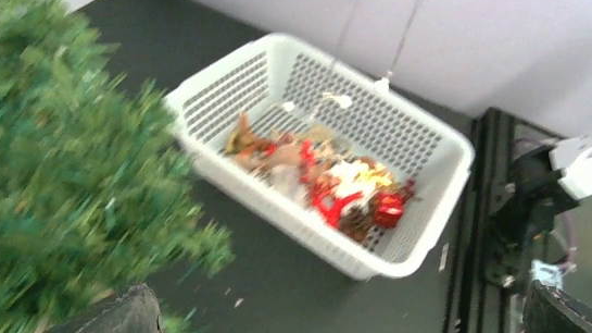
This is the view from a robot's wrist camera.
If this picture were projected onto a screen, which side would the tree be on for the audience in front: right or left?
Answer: left
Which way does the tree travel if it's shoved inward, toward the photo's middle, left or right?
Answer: right
